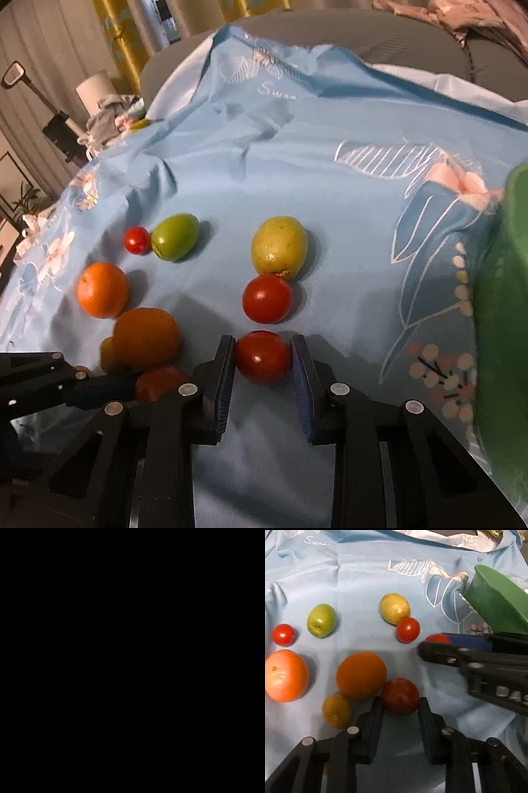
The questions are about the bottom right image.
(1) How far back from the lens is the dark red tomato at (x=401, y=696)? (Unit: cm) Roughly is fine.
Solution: 11 centimeters
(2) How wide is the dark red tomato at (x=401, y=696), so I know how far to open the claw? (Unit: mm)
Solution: 29 millimeters
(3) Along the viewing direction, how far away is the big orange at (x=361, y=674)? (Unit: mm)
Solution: 104 millimeters
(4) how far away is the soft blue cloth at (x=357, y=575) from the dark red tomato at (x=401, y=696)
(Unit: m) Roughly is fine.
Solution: 0.20 meters
